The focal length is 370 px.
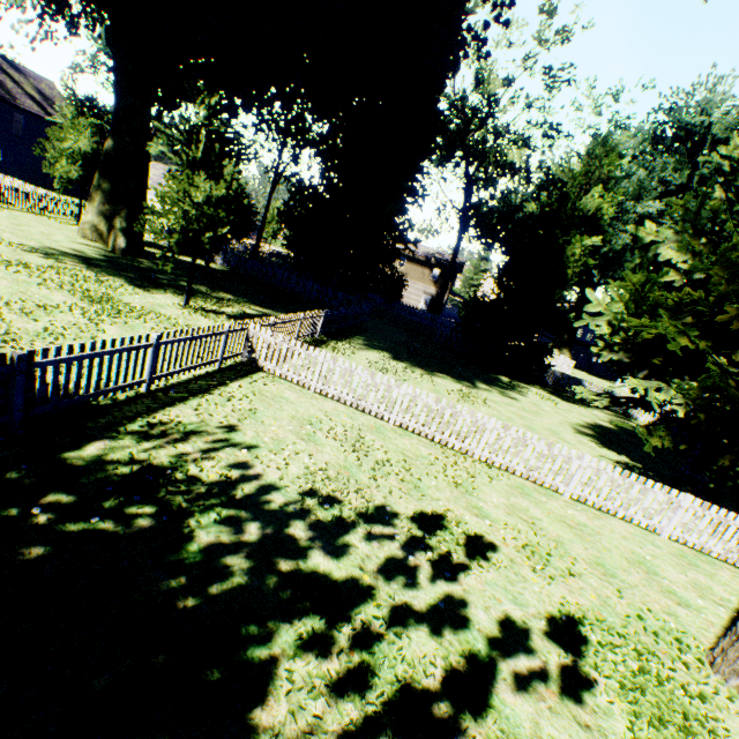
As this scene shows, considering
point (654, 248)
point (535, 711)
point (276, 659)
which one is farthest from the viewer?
point (654, 248)

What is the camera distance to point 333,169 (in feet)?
94.9

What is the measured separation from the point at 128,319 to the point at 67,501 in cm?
843

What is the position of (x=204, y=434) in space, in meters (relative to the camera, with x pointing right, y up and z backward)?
(-3.18, -1.26, -7.15)

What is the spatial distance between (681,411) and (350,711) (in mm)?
11536

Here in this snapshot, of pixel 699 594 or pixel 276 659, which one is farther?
pixel 699 594

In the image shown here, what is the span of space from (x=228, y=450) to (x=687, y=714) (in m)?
7.64

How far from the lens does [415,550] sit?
6.05 m

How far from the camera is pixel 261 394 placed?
31.4 ft

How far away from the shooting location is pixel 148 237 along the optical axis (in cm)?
2972

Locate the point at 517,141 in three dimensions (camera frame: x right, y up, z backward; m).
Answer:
(14.29, 21.97, -35.59)

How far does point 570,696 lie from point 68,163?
3184cm

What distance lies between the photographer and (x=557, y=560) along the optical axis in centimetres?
706

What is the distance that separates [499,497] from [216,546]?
6360 millimetres

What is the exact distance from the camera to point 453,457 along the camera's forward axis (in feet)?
32.3

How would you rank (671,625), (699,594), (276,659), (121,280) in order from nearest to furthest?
(276,659), (671,625), (699,594), (121,280)

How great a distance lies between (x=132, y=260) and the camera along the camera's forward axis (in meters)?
20.2

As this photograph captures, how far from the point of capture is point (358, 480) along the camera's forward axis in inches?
291

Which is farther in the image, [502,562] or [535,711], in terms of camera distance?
[502,562]

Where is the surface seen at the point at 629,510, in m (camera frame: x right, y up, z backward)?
(6.68, -3.63, -9.48)

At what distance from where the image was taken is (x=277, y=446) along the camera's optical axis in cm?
761

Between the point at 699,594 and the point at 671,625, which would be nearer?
the point at 671,625

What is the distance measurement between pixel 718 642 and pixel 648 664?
4.84ft
